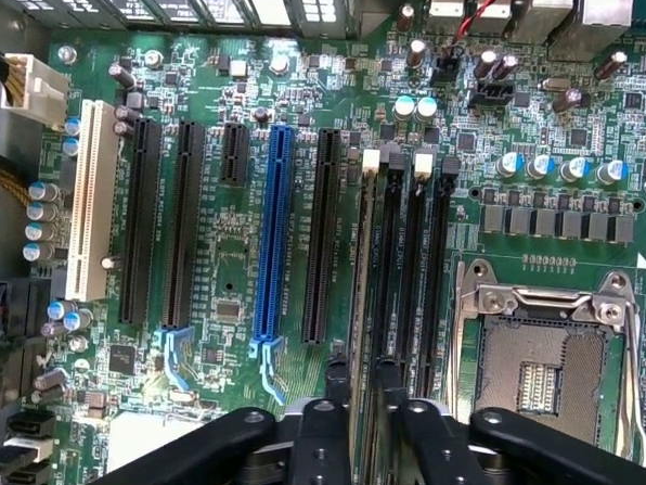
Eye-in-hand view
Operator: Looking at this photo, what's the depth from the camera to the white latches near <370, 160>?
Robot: 166mm.
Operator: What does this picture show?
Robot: It shows a black gripper over a green computer motherboard with expansion slots, memory slots and a processor socket.
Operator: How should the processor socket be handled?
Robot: Avoid touching the delicate contacts inside it, and move only its metal frame or levers.
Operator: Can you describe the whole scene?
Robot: A green motherboard fills most of the view, with a row of long expansion slots on the left, including one white and one blue. Memory slots run down the middle, and a metal-framed processor socket sits on the right. A black gripper reaches in from the bottom edge.
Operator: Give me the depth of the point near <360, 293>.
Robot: 181mm.
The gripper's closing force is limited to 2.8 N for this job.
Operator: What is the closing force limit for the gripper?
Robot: The closing force limit is 2.8 N.
